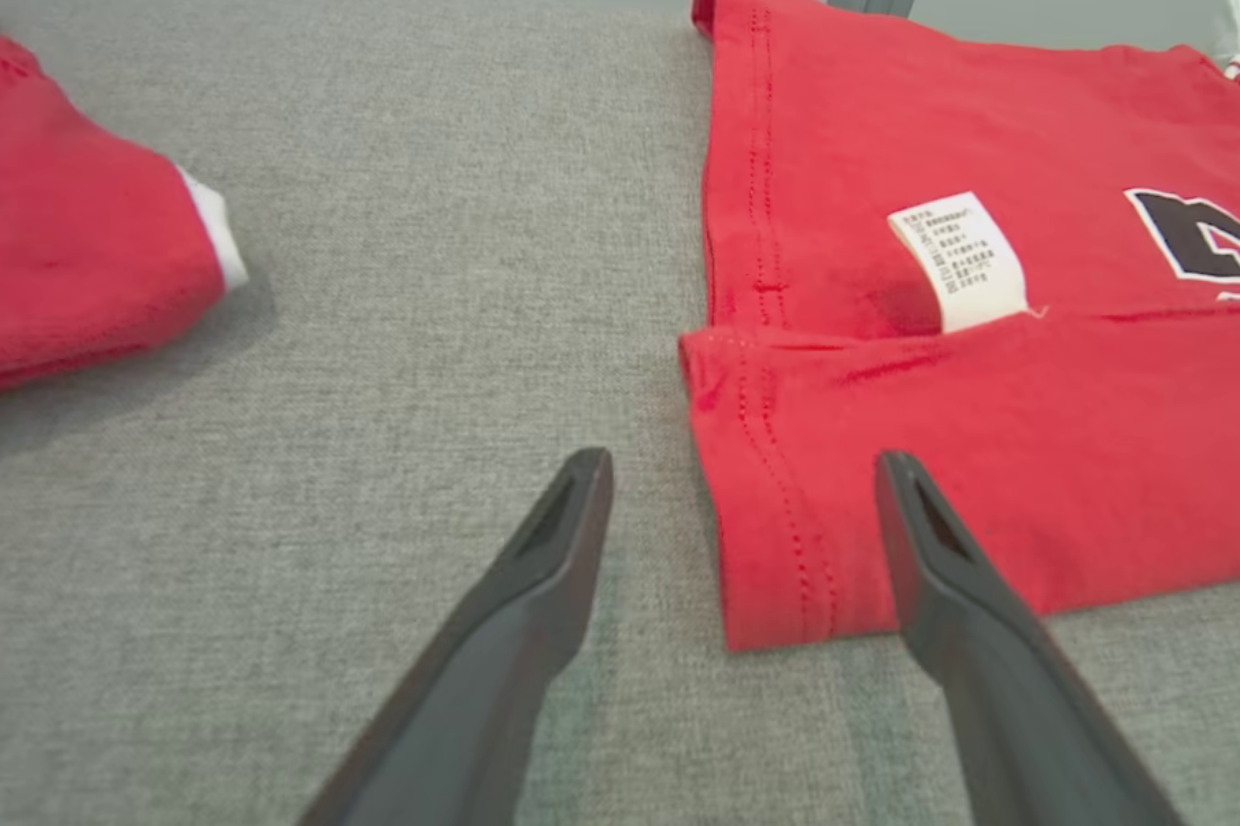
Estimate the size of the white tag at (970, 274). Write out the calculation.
Physical span ≈ 3.1 cm
Endpoints: (934, 202), (993, 320)
Span in pixels = √((993 − 934)² + (320 − 202)²) = 132 px
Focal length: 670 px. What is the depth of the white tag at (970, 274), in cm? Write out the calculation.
Distance = focal length × physical span ÷ span in pixels = 670 × 3.1 ÷ 132 = 15.7 cm
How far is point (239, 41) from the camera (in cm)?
21.1
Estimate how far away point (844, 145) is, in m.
0.208
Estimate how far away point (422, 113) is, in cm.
19.4
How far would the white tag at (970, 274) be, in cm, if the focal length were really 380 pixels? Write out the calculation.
Distance = focal length × physical span ÷ span in pixels = 380 × 3.1 ÷ 132 = 8.9 cm
